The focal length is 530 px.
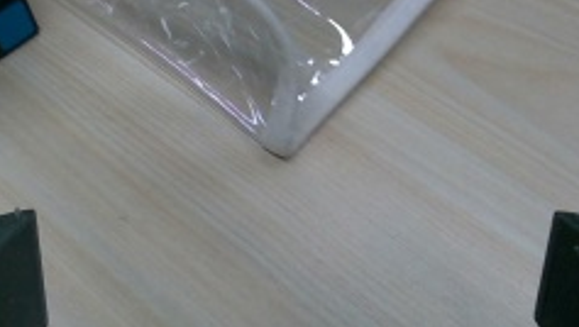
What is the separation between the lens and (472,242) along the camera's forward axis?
157 mm

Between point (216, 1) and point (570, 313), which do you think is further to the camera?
point (216, 1)

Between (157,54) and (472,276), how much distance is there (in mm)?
127

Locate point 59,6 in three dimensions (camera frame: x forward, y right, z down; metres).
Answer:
(0.201, -0.089, -0.061)

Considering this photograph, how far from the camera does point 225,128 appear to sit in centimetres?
17.3

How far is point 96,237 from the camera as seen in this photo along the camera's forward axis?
0.15m

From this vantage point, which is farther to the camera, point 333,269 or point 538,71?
point 538,71

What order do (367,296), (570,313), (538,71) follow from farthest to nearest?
(538,71) > (367,296) > (570,313)

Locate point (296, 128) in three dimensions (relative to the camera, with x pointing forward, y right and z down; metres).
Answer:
(0.175, 0.002, -0.011)

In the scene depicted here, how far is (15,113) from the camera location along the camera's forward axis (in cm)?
17.2

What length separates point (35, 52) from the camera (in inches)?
7.37

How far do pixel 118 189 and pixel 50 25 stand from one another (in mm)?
80

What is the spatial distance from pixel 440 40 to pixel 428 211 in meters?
0.07

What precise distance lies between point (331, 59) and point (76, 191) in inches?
3.86

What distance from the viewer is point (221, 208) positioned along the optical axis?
0.16 meters

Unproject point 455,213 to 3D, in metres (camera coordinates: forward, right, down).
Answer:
(0.162, 0.049, 0.015)

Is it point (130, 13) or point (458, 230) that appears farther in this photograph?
point (130, 13)

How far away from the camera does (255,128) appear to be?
174 mm

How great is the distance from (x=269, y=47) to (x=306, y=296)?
9.4 centimetres

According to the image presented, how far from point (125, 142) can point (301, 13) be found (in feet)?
0.28

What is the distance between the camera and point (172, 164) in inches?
6.47

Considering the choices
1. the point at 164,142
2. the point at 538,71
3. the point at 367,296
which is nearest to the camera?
the point at 367,296

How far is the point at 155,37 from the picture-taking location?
7.65 inches
